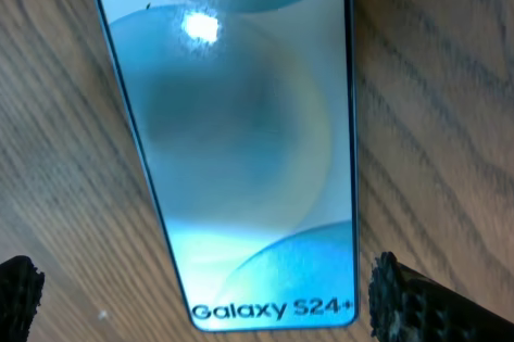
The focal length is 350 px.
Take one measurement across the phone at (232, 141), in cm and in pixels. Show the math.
Real size ~ 7.6 cm
Edge pixels: (137, 145), (355, 138)
Apparent size = sqrt((355 - 137)**2 + (145 - 138)**2) = 218 px
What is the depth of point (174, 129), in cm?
12.1
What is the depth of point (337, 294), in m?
0.14
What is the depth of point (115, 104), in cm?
13.0
